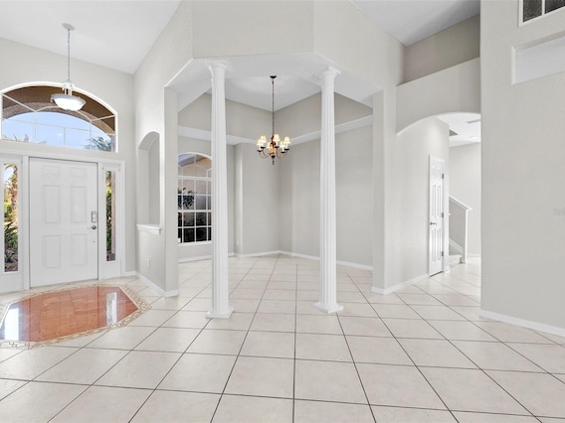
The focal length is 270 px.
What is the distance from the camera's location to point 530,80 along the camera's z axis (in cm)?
290

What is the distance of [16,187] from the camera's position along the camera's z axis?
13.0ft

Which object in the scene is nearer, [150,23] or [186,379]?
[186,379]

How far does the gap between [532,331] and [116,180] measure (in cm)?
608

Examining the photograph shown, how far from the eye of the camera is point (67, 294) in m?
3.83

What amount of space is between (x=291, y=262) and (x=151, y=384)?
448 cm

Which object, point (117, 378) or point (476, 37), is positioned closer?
point (117, 378)

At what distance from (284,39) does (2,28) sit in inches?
158

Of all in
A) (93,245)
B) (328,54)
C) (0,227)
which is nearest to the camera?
(328,54)

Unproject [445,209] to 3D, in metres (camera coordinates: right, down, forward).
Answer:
(3.10, -0.05, 5.37)

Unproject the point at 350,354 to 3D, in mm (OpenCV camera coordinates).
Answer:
(568, 1211, 2329)

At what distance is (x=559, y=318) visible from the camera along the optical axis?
276 centimetres

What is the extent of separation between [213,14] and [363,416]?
13.0ft

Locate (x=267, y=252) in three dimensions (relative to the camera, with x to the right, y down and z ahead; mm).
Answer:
(-426, 1097, 7242)

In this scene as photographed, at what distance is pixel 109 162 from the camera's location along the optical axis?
4685 mm

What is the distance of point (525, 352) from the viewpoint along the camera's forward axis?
2436mm

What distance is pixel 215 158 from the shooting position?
10.3 feet

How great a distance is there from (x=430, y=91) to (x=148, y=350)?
4.49m

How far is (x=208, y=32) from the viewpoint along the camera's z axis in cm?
307

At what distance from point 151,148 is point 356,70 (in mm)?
3748

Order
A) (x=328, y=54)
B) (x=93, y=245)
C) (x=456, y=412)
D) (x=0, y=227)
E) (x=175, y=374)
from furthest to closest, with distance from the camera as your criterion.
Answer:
(x=93, y=245) > (x=0, y=227) > (x=328, y=54) > (x=175, y=374) > (x=456, y=412)

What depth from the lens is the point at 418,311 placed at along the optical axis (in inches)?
132

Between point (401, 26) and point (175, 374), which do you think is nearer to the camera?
point (175, 374)
